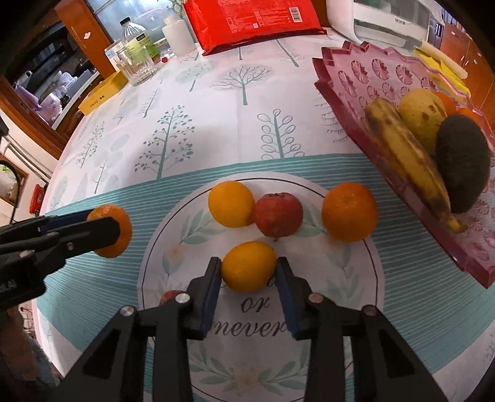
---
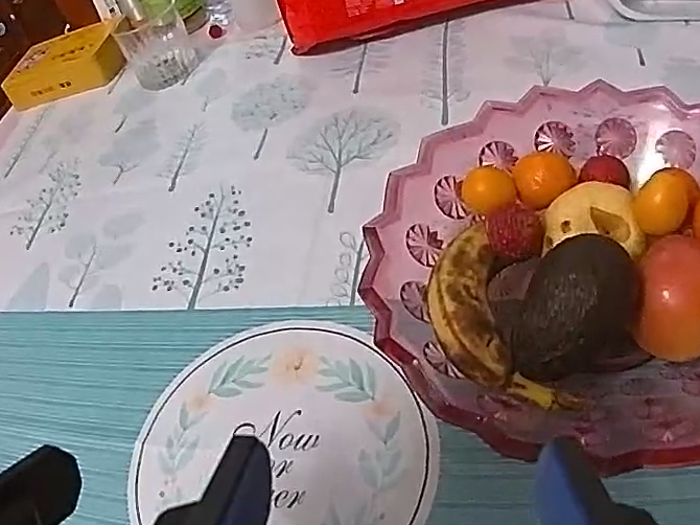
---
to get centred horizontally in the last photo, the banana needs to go left.
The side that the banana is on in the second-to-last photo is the right.
